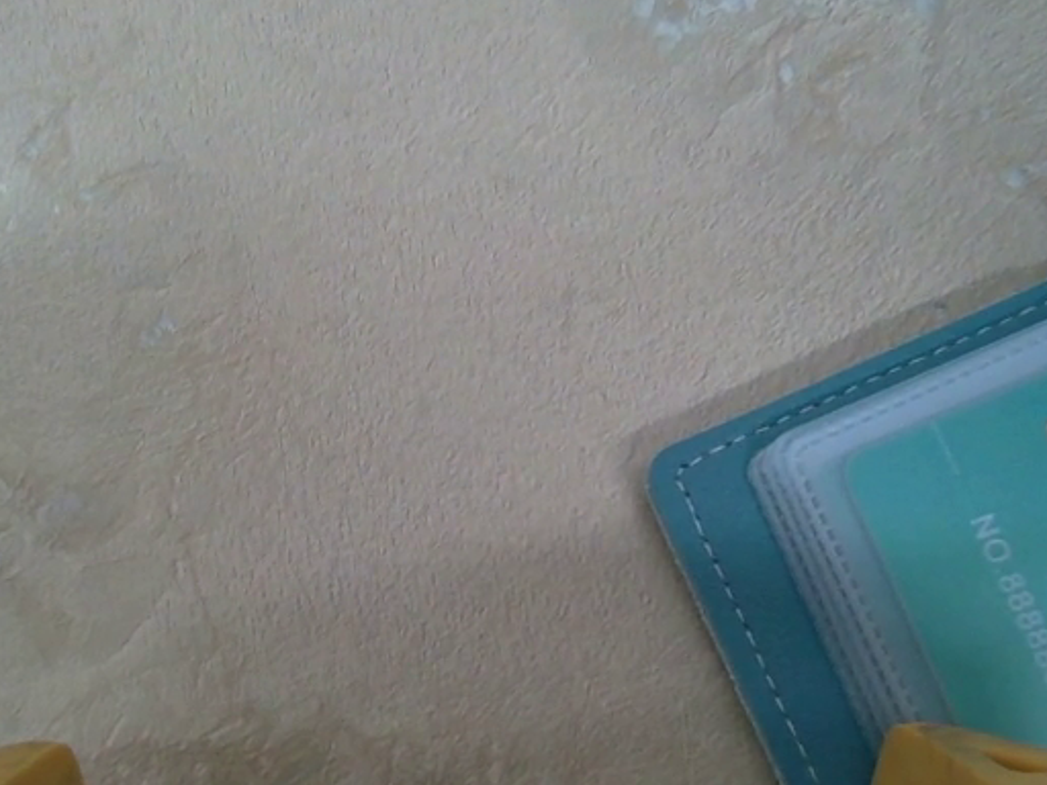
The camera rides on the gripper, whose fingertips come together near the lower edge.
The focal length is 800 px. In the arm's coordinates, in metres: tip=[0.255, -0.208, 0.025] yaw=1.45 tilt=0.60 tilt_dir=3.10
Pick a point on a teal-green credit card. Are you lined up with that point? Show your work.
Teal-green credit card: pixel (992, 503)
Spot straight below the gripper: (475, 750)
Gap right in the image ≈ 0.061 m
Gap up in the image ≈ 0.031 m
Image right, in the arm's axes = (cos(yaw), sin(yaw)) = (cos(1.45), sin(1.45)) = (0.121, 0.993)
Image up, in the arm's axes = (-sin(yaw), cos(yaw)) = (-0.993, 0.121)
Move = gap right · image right + gap up · image up = 0.061 · (0.121, 0.993) + 0.031 · (-0.993, 0.121) = (-0.023, 0.064) m
Goal = tip + move = (0.255, -0.208) + (-0.023, 0.064) = (0.232, -0.144) m
Length of the move = √((-0.023)² + 0.064²) = 0.068 m
Lined up (within 0.02 m)? 0.068 ≥ 0.02, so no
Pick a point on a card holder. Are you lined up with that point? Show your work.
Card holder: pixel (796, 599)
Spot straight below the gripper: (475, 750)
Gap right in the image ≈ 0.040 m
Gap up in the image ≈ 0.019 m
Image right, in the arm's axes = (cos(yaw), sin(yaw)) = (cos(1.45), sin(1.45)) = (0.121, 0.993)
Image up, in the arm's axes = (-sin(yaw), cos(yaw)) = (-0.993, 0.121)
Move = gap right · image right + gap up · image up = 0.040 · (0.121, 0.993) + 0.019 · (-0.993, 0.121) = (-0.014, 0.042) m
Goal = tip + move = (0.255, -0.208) + (-0.014, 0.042) = (0.241, -0.166) m
Length of the move = √((-0.014)² + 0.042²) = 0.044 m
Lined up (within 0.02 m)? 0.044 ≥ 0.02, so no
